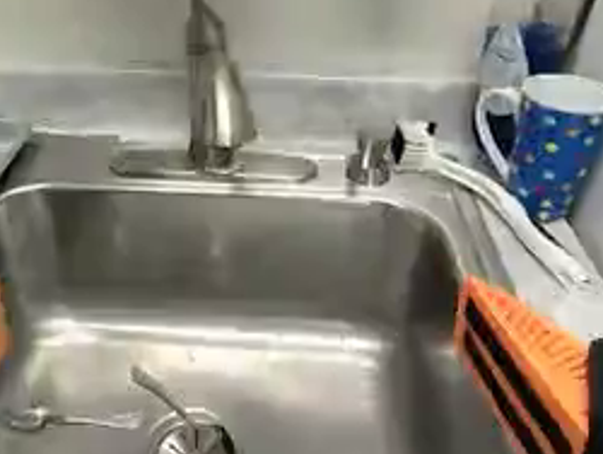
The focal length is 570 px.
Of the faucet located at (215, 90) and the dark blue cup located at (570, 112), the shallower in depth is the faucet.
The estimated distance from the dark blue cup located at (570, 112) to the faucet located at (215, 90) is 33.3 cm.
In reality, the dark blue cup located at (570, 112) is 13.6 cm wide.
